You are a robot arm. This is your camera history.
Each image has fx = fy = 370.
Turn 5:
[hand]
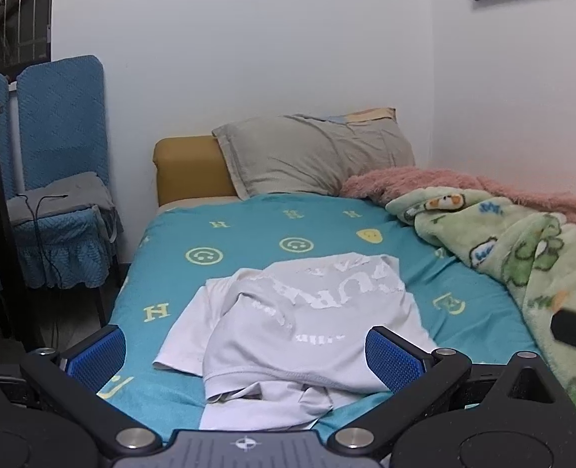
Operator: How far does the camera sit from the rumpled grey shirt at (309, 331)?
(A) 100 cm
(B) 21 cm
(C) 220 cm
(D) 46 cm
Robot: D
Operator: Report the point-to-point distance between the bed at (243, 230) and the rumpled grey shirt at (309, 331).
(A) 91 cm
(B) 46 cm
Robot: B
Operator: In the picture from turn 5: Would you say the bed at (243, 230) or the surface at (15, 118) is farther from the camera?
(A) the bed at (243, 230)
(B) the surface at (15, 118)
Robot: B
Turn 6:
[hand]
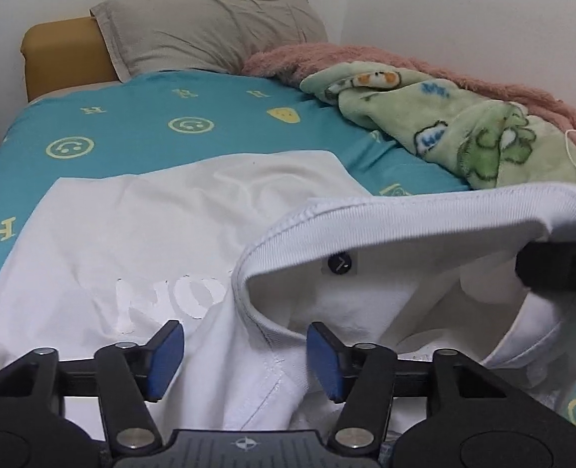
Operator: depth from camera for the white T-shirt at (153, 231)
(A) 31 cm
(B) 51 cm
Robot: A
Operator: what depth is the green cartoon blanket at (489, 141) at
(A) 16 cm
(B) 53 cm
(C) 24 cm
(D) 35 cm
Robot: B
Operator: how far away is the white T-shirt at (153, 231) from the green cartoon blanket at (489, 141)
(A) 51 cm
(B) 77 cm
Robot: A
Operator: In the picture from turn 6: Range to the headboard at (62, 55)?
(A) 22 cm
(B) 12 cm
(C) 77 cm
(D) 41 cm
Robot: C
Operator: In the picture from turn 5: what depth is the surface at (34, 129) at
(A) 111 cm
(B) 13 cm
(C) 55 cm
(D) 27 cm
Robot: A
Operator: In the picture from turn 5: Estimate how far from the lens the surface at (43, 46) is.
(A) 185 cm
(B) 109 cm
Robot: B
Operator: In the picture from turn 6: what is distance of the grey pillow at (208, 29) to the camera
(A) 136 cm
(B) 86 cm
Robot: B
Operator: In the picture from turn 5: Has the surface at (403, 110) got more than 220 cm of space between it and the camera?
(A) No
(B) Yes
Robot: A
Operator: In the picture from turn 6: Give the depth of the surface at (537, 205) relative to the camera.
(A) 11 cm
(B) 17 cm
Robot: A
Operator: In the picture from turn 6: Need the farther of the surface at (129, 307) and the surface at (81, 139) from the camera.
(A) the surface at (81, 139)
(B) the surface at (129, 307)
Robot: A
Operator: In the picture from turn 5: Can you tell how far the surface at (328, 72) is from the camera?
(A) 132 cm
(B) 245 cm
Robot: A
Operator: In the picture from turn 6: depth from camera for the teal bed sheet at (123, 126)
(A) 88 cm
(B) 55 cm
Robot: B
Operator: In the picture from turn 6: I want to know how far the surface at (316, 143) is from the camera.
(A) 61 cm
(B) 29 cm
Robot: A
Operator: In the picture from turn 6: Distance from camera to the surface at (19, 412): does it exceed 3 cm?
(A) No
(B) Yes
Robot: B
